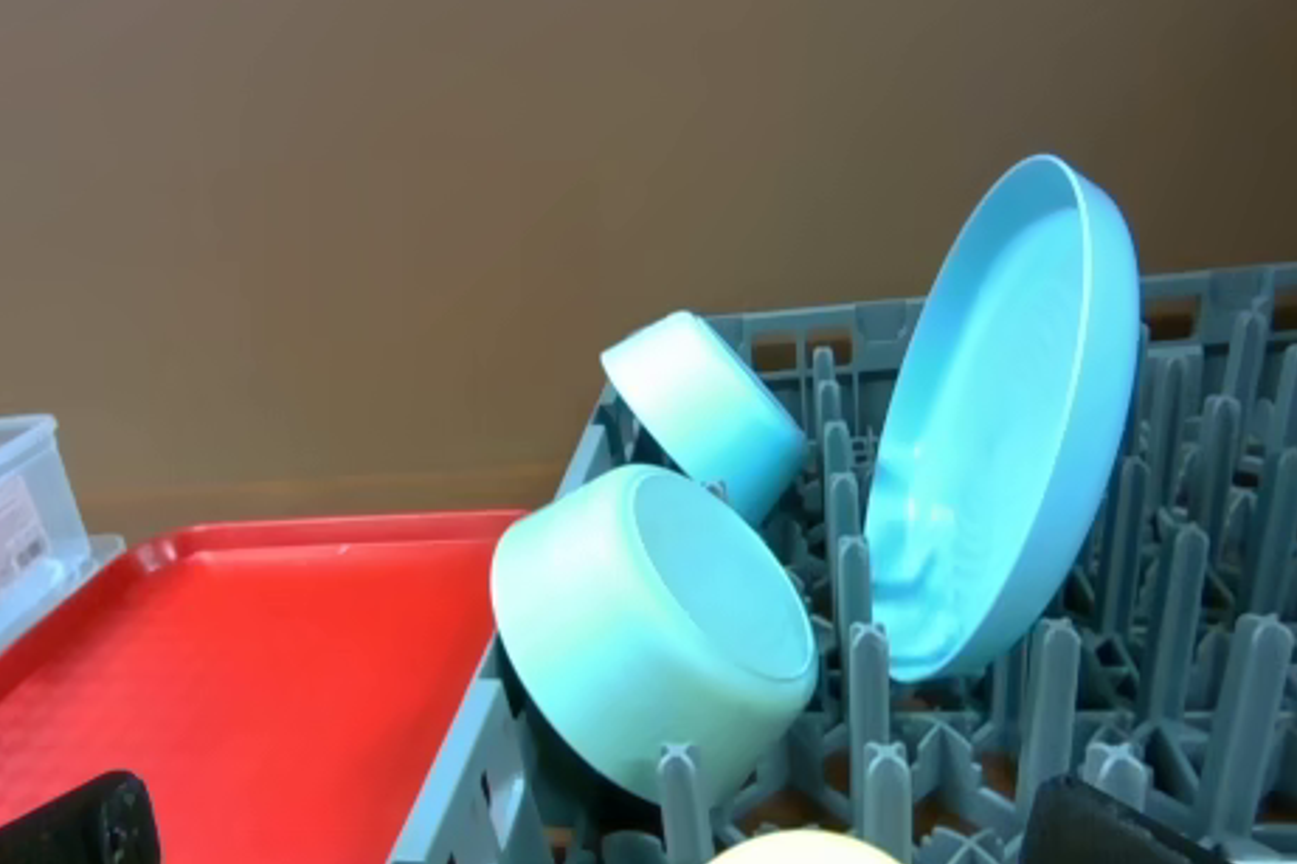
How big is the cup at 721,426 along its longest side in cm? A rough figure will do. Answer: 10 centimetres
The cup at 721,426 — how wide is it in reality in cm? A rough figure will do. Answer: 5 centimetres
Work out which of the blue plate at 1008,406 and the red tray at 251,665 is closer to the camera. Answer: the blue plate
Estimate the camera's range to the cup at 721,426. (in cm) A rough figure will do. Answer: 41 centimetres
